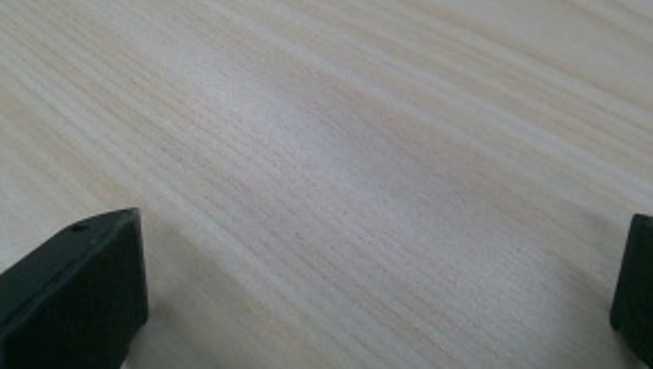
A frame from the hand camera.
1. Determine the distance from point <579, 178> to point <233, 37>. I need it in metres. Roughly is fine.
0.09 metres.
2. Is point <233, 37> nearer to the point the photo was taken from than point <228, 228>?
No.
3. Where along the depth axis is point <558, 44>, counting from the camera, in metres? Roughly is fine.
0.13 metres.
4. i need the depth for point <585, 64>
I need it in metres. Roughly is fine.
0.13 metres.
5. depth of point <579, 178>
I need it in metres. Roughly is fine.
0.11 metres.
